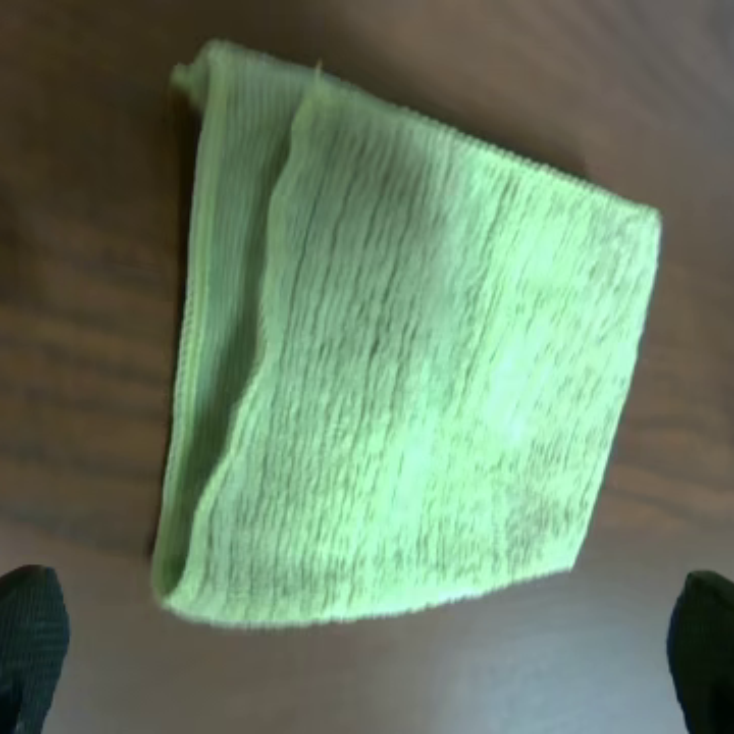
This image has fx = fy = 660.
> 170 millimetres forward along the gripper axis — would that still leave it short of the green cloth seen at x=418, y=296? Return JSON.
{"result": false}
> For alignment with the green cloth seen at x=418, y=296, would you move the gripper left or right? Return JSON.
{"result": "right"}
